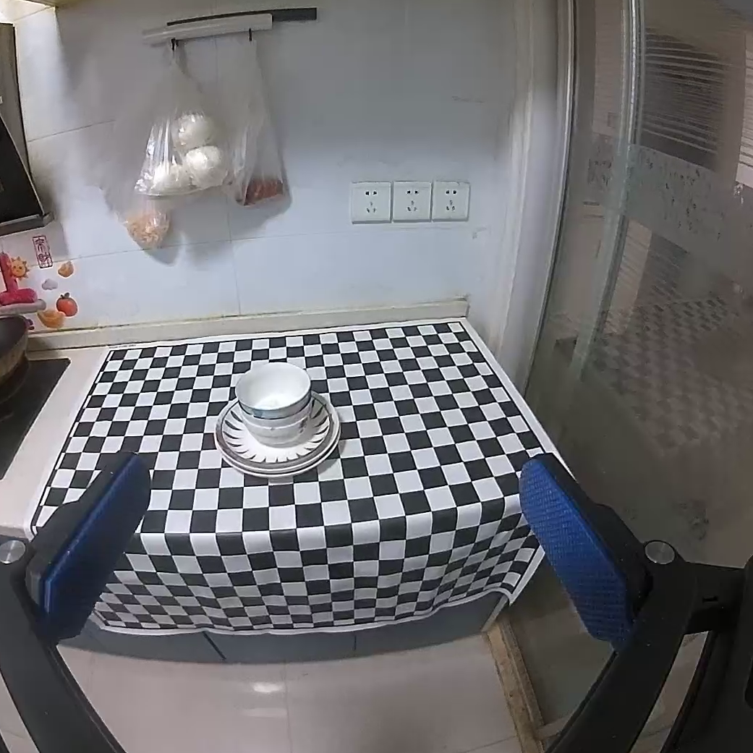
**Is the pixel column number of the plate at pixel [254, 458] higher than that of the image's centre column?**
no

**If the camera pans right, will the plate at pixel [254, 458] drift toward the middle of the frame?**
no

